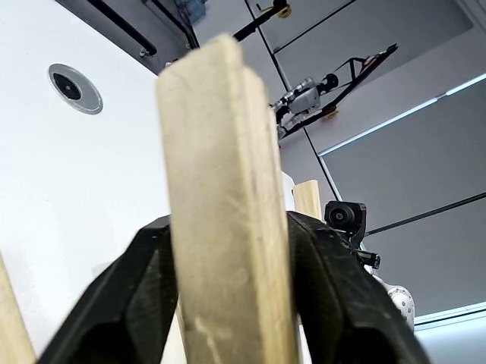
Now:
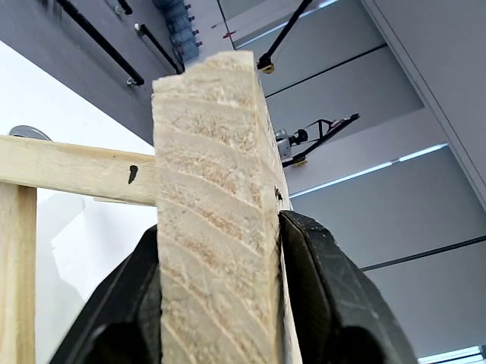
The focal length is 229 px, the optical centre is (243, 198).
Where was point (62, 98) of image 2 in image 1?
[91, 39]
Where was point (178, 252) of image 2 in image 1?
moved
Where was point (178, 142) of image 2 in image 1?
moved
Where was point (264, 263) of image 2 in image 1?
moved
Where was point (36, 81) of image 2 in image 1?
[62, 21]
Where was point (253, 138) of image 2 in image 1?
moved
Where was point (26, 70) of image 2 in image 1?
[51, 9]
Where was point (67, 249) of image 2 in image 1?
[129, 191]
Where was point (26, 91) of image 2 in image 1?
[55, 31]
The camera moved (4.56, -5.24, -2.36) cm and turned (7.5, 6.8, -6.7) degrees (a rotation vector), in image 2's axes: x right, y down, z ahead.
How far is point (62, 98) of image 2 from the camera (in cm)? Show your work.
Match in image 1: (91, 39)
Lens distortion: small
Without the rotation = (91, 39) rotated by (-7.5, -6.8, 6.7) degrees = (83, 52)
Shift in y = 52 - 98 = -46 px
Pixels from centre = 52 - 198 = -146 px
Depth = (focal length · move down - pixels from centre · move ahead) / shift = (229 · (-5.24) - (-146) · (-2.36)) / (-46) = (-1199.96 - 344.56) / (-46) = -1544.52 / (-46) = 33.6 cm
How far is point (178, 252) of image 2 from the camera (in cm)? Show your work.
Match in image 1: it moved, so can't triangulate
Estimated depth ≈ 6.3 cm
